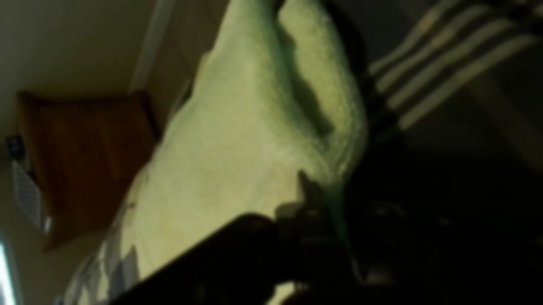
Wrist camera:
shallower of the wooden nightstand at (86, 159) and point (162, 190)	point (162, 190)
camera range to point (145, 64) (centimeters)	222.3
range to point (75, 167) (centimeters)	195.8
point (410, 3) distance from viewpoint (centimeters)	18.6
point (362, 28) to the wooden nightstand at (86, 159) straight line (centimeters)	208.0
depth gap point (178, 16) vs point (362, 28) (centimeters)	169.6
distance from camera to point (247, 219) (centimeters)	12.2
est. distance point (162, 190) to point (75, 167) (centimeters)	184.1
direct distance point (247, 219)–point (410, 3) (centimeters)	13.4
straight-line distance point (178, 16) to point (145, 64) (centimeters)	45.3
